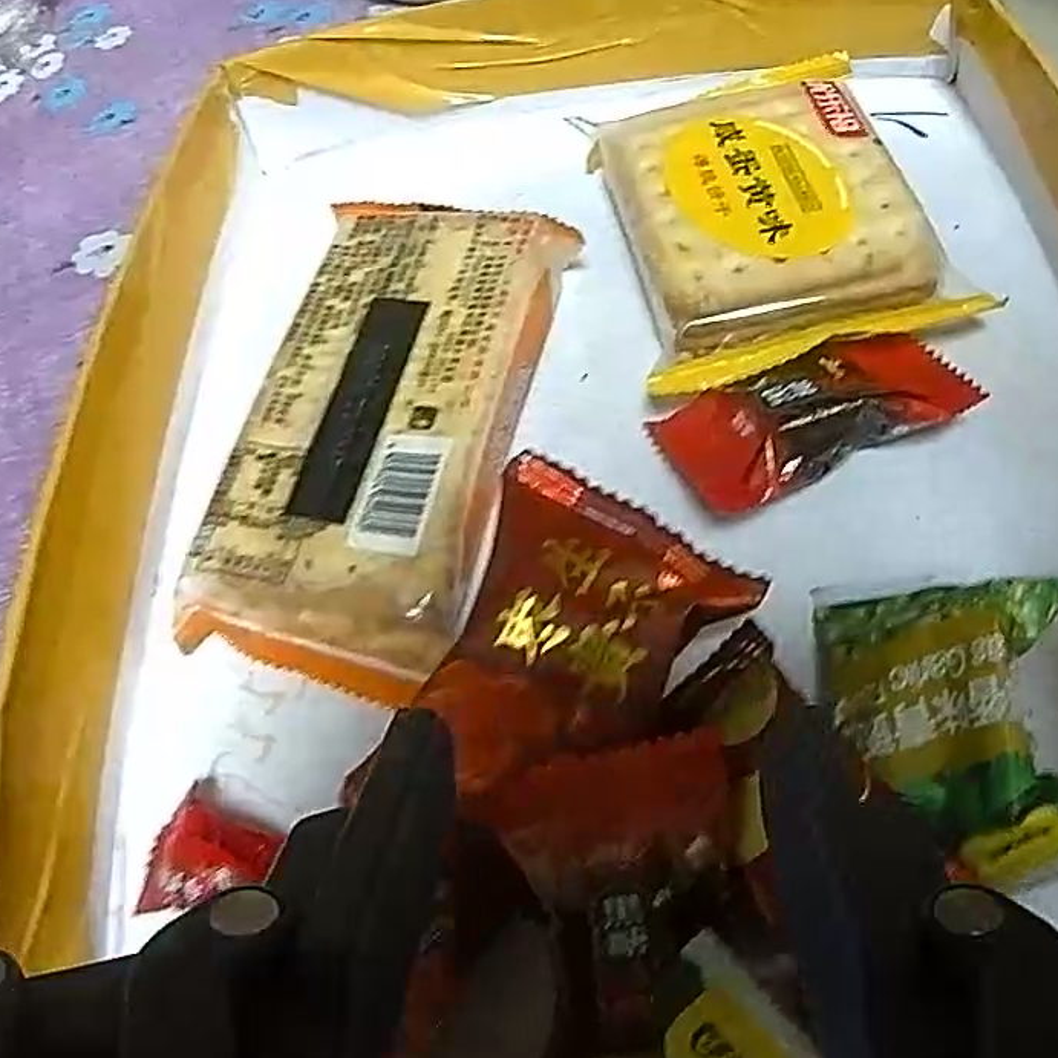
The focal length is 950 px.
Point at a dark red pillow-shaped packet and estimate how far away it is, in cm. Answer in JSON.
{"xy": [757, 441], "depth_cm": 18.6}
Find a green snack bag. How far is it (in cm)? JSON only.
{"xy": [919, 675], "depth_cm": 14.7}
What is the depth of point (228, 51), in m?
0.330
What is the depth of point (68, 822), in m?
0.156
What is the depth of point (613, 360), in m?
0.221
